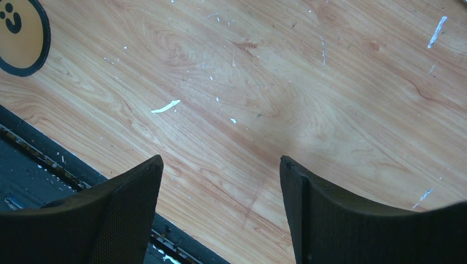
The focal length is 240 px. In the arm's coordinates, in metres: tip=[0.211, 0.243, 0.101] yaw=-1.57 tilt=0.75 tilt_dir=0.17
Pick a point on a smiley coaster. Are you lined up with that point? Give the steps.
Smiley coaster: pixel (25, 27)
Where the gripper would land, going straight down: (239, 138)
Gap right in the image ~ -0.234 m
Gap up in the image ~ 0.116 m
Image right, in the arm's axes = (cos(yaw), sin(yaw)) = (cos(-1.57), sin(-1.57)) = (0.001, -1.000)
Image up, in the arm's axes = (-sin(yaw), cos(yaw)) = (1.000, 0.001)
Move = gap right * image right + gap up * image up = -0.234 * (0.001, -1.000) + 0.116 * (1.000, 0.001) = (0.116, 0.234) m
New position = tip + move = (0.211, 0.243) + (0.116, 0.234) = (0.327, 0.477) m
Distance to move = sqrt(0.116**2 + 0.234**2) = 0.261 m
Lined up (within 0.02 m)? 0.261 >= 0.02, so no
